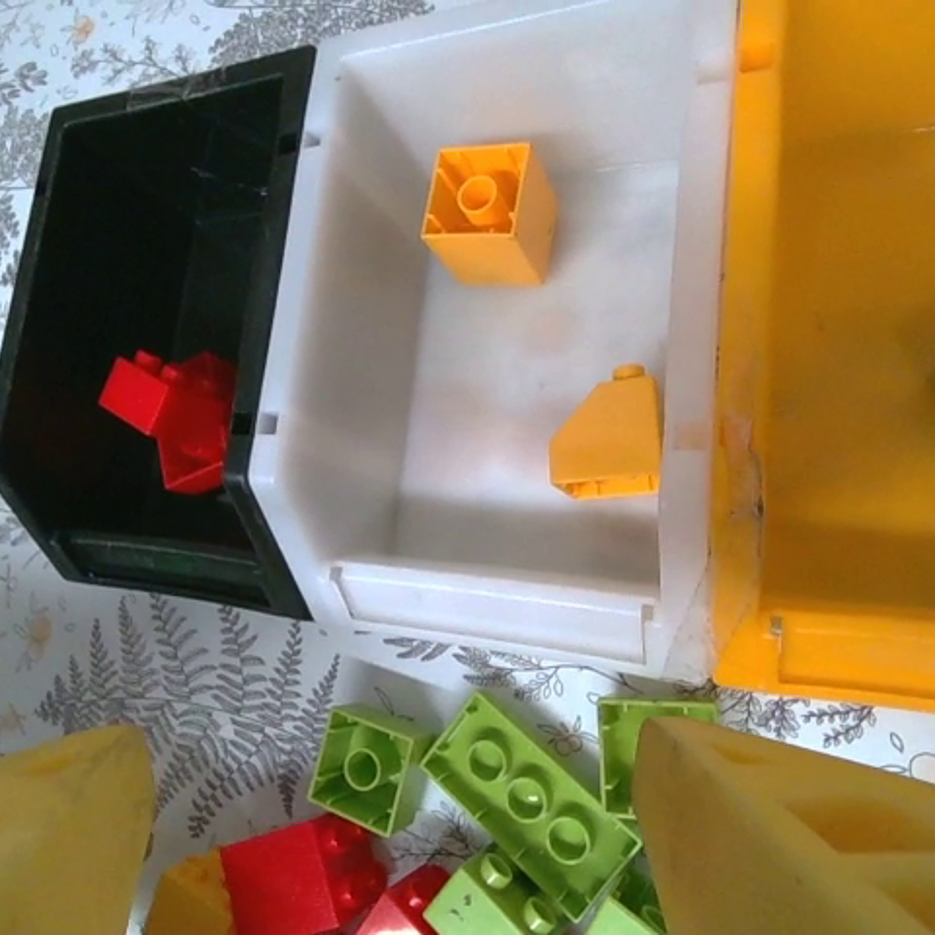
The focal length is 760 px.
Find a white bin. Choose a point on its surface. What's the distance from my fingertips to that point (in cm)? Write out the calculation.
Where the fingertips would meet: at (393, 756), depth ≈ 9.3 cm
White bin: at (419, 390), depth ≈ 28.2 cm
Forward = object depth − fingertip depth = 28.2 − 9.3 = 18.9 cm
Right of the fingertips ≈ 1.2 cm
Down from the fingertips ≈ -6.4 cm
Straight-line distance = √(forward² + right² + down²) = √(18.9² + 1.2² + (-6.4)²) = 20.0 cm
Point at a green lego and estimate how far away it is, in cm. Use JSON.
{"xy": [487, 760], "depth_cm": 24.0}
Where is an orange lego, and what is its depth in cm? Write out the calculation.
Pixel: (487, 224)
Edge pixels: (488, 147), (488, 285)
Size in pixels = 285 − 147 = 138 px
True size ≈ 4.6 cm
Depth = focal length × true size / size in pixels = 760 × 4.6 / 138 = 25.3 cm
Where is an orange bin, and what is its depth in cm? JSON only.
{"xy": [856, 495], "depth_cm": 21.3}
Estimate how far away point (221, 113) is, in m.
0.265
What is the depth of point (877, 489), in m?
0.210
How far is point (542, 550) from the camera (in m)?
0.251
